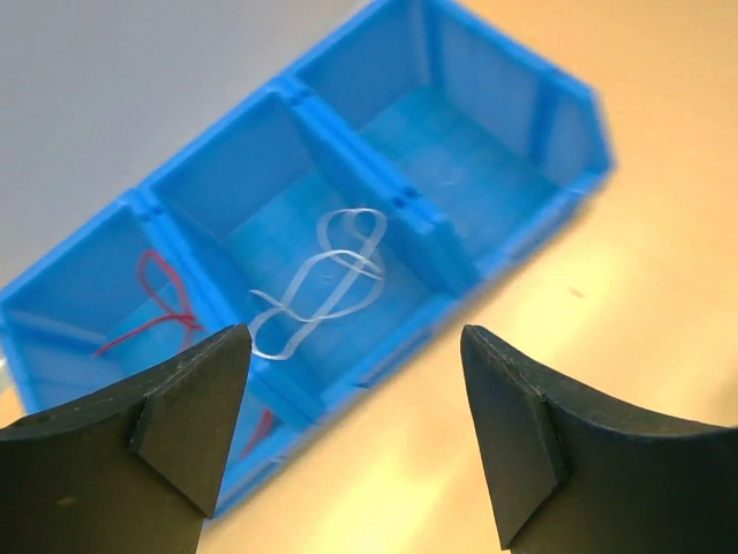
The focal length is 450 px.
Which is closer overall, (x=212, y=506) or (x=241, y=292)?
(x=212, y=506)

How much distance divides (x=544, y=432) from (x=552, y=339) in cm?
31.0

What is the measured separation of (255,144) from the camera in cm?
40.3

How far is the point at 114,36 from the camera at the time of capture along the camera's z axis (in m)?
0.378

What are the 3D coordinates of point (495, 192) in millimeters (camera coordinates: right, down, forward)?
(114, -85, 420)

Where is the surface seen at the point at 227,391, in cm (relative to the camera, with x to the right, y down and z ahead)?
(-4.1, 3.1, 12.8)

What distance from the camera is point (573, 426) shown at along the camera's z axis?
69 mm

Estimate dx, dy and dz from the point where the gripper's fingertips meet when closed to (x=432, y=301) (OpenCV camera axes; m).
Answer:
(0.052, -0.002, 0.191)

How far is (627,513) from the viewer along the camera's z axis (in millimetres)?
59

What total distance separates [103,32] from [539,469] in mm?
454

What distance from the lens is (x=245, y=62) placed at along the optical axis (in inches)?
19.09

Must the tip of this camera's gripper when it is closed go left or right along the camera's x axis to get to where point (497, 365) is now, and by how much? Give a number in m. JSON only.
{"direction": "right", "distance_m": 0.036}

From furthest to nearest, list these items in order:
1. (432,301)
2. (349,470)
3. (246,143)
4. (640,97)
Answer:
(640,97) → (246,143) → (349,470) → (432,301)

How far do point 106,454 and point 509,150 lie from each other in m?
0.428

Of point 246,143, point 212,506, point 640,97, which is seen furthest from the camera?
point 640,97

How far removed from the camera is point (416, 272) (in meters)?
0.394

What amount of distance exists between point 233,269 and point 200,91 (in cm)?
19.9

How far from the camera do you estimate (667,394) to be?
336 mm

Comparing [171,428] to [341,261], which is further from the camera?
[341,261]

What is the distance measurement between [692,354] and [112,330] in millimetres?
514

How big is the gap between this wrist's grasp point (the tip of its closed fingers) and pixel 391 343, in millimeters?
191

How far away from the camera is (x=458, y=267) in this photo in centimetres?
32.4

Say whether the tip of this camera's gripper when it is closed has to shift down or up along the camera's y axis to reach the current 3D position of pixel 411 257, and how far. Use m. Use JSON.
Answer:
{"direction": "up", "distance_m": 0.037}

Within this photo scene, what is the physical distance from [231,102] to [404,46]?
0.670ft

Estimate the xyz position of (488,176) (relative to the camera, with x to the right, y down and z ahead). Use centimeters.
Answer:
(11.0, -10.2, 42.7)

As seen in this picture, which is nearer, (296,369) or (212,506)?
(212,506)

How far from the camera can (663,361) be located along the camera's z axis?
34.4cm
